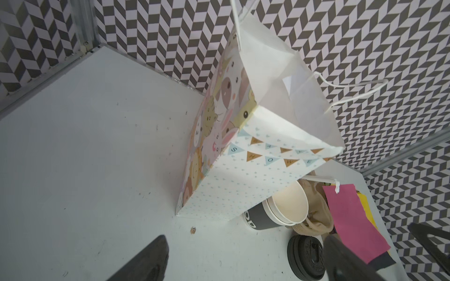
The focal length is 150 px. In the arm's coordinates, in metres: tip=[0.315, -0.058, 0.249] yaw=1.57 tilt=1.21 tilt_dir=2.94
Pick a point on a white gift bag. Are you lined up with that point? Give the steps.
White gift bag: pixel (264, 135)
Going straight down, the gripper lands at: (172, 275)
Offset right in the image ≈ 0.012 m
Offset up in the image ≈ 0.072 m
Image right, in the arm's axes = (cos(yaw), sin(yaw)) = (cos(1.57), sin(1.57)) = (0.001, 1.000)
Image up, in the arm's axes = (-sin(yaw), cos(yaw)) = (-1.000, 0.001)
Move = offset right × image right + offset up × image up = 0.012 × (0.001, 1.000) + 0.072 × (-1.000, 0.001) = (-0.072, 0.012) m
New position = tip + move = (0.315, -0.058) + (-0.072, 0.012) = (0.243, -0.046) m
Length of the move = √((-0.072)² + 0.012²) = 0.073 m
Lined up (within 0.02 m)? 0.073 ≥ 0.02, so no
